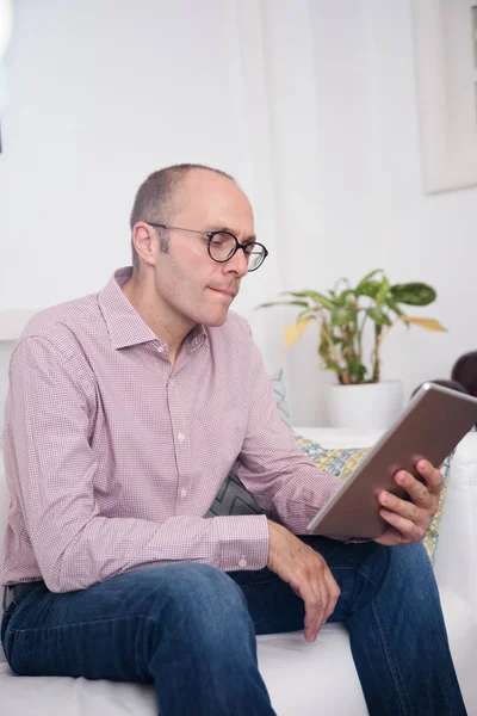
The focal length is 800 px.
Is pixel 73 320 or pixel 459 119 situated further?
pixel 459 119

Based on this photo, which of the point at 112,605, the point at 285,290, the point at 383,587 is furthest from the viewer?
the point at 285,290

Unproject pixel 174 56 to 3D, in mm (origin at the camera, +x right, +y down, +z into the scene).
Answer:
(-222, -1049, 2773)

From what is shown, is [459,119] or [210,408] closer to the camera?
[210,408]

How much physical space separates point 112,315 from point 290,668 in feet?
2.18

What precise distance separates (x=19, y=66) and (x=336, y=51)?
1537 millimetres

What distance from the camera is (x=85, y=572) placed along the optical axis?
1.17 metres

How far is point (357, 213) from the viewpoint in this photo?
10.9ft

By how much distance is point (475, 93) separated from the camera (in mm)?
3156

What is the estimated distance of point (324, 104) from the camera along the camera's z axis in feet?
10.7

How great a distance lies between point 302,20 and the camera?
3201 millimetres

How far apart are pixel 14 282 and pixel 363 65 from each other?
1.91 m

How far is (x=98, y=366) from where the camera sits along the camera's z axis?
1.34 metres

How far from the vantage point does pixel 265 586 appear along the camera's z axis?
1.42m

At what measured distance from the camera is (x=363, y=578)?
4.51 ft

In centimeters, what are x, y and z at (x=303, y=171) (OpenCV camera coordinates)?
(26, -74, 318)

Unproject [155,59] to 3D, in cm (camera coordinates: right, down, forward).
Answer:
(-28, -101, 270)

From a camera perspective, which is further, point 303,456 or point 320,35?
point 320,35

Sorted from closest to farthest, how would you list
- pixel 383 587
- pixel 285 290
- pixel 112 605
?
1. pixel 112 605
2. pixel 383 587
3. pixel 285 290

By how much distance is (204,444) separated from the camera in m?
1.47

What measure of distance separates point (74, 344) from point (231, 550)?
427 mm

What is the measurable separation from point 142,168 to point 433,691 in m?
1.88

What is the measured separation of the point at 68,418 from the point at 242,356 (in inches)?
19.5
